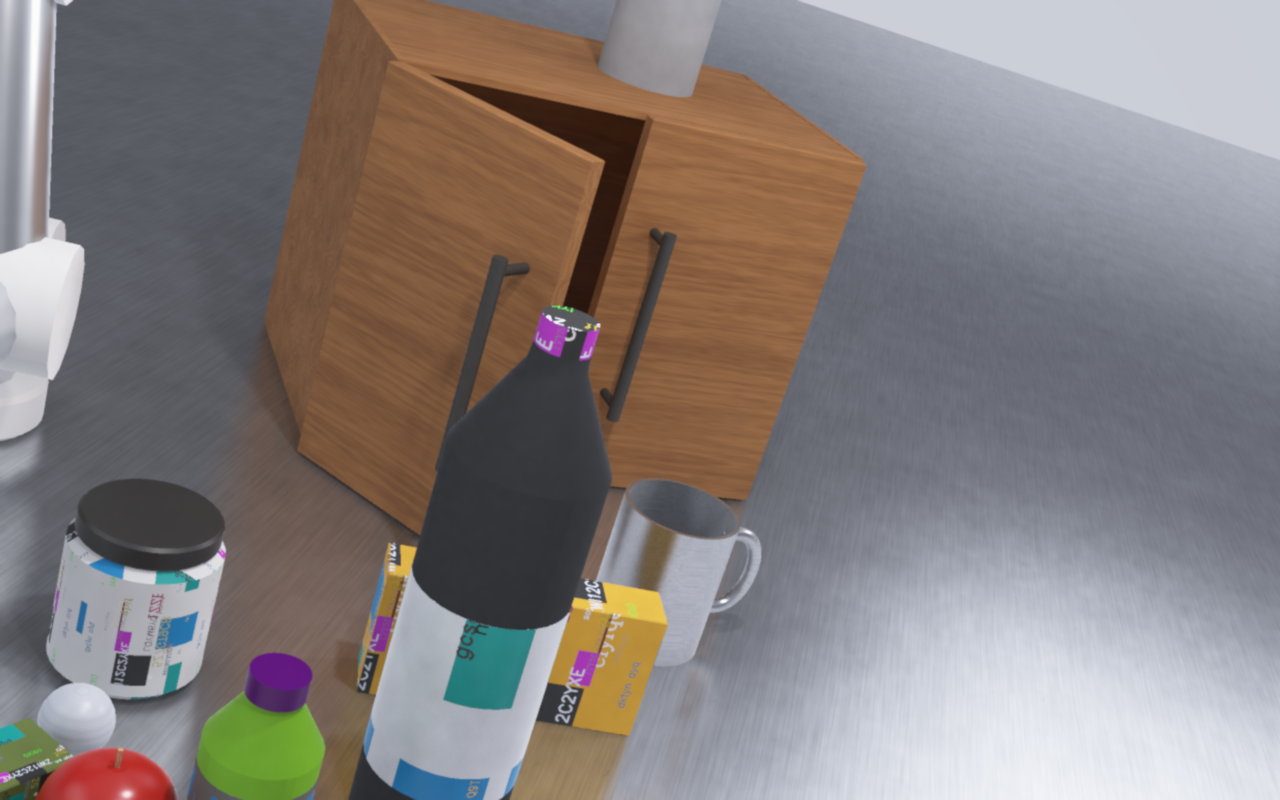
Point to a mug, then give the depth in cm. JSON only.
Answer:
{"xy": [677, 556], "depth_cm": 107.9}

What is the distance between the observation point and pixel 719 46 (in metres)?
3.771

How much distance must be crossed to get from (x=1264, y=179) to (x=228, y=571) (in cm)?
405.0

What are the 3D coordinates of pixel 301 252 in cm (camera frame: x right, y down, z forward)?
(-29.2, -12.7, 135.6)

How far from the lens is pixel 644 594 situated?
1018 mm

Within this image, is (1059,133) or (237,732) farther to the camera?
(1059,133)

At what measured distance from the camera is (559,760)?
38.54 inches

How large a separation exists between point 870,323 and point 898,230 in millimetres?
569

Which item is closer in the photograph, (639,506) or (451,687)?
(451,687)

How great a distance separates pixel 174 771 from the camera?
0.866 meters

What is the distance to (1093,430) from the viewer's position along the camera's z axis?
1.901m

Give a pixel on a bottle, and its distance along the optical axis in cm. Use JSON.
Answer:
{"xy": [262, 738], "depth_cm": 73.9}

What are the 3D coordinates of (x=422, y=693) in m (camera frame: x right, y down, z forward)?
(-0.114, 0.153, 0.821)

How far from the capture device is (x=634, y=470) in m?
1.356

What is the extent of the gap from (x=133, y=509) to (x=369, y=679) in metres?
0.182

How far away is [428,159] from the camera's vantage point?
1.121 metres

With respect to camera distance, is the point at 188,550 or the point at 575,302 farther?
the point at 575,302

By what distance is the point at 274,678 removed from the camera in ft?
2.432

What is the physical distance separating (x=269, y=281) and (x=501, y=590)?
0.853m
